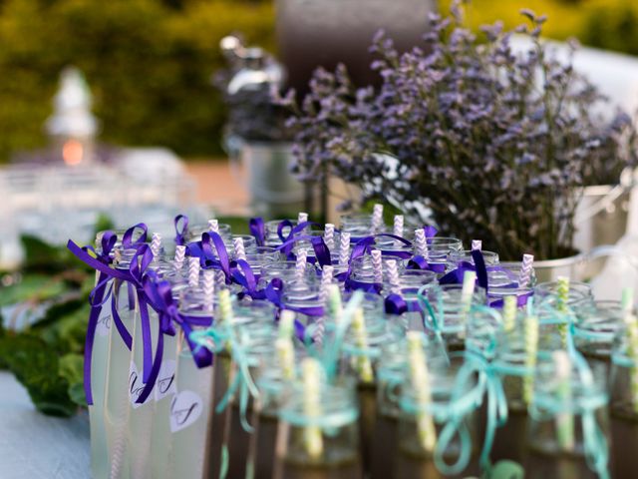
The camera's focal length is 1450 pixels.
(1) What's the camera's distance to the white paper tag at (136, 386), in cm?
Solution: 112.3 cm
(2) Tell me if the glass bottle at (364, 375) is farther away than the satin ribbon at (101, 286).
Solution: No
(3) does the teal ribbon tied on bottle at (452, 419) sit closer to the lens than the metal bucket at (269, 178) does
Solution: Yes
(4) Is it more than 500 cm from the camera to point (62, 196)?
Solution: No
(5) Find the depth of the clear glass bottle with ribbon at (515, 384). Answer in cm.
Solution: 96.6 cm
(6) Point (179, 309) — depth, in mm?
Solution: 1051 mm
